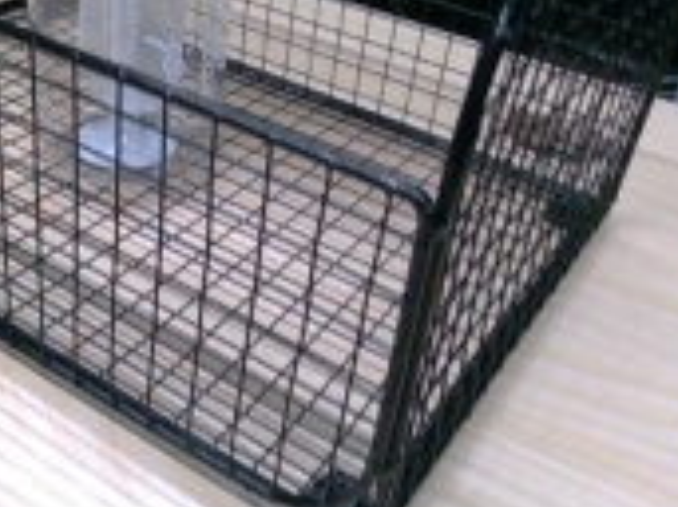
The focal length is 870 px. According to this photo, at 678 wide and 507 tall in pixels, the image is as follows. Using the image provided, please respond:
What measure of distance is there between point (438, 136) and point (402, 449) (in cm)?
21.8

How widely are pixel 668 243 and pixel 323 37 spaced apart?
8.56 inches

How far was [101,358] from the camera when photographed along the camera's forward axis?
0.253m

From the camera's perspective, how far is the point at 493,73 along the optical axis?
15.0cm

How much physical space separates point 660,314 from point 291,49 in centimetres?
23.7

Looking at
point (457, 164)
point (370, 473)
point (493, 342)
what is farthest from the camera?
point (493, 342)

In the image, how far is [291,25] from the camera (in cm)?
48.2

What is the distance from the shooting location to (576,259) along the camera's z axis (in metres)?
0.338

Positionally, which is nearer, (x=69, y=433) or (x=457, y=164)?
(x=457, y=164)

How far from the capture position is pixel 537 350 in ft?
0.956

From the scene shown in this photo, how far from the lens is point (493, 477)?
0.245 metres

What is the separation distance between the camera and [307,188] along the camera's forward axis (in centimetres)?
34.5

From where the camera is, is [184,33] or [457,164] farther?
[184,33]

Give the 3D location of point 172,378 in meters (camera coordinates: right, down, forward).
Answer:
(-0.050, 0.037, 0.252)

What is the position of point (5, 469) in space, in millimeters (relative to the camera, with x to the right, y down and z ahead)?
(-88, 57, 218)

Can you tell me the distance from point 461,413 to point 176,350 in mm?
86

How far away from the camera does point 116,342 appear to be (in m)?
0.258

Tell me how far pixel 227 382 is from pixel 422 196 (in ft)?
0.395

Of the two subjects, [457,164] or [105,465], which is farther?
[105,465]

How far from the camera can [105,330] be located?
0.862 ft

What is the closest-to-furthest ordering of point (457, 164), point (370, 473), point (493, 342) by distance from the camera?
1. point (457, 164)
2. point (370, 473)
3. point (493, 342)

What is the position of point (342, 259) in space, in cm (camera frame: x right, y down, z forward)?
(0.1, 0.2, 30.7)

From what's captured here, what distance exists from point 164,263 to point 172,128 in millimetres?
50
